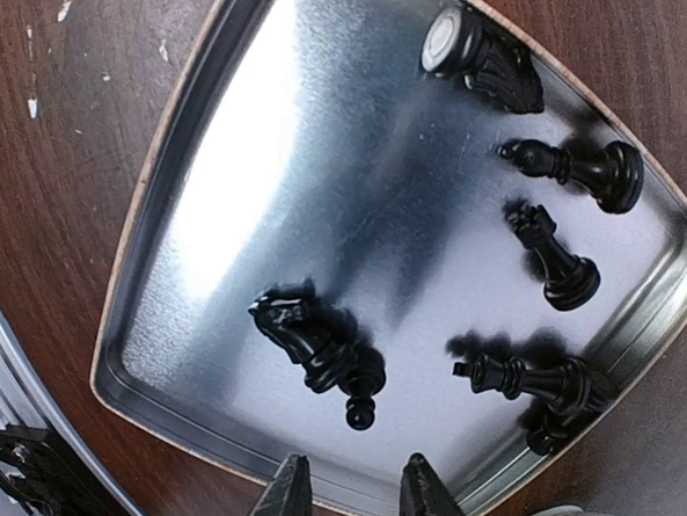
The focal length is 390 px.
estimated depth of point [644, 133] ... 89 millimeters
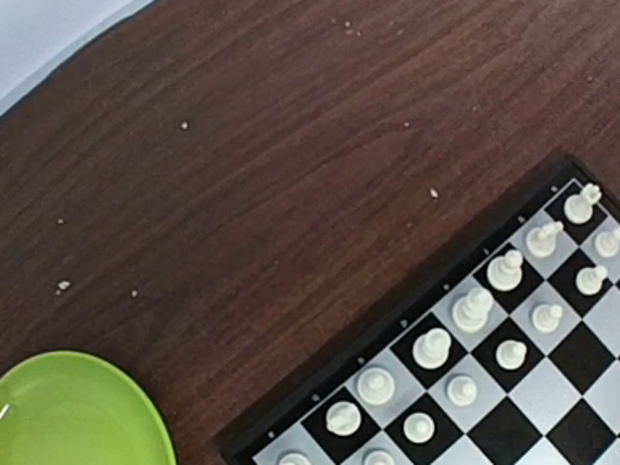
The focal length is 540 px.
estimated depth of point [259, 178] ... 354 millimeters
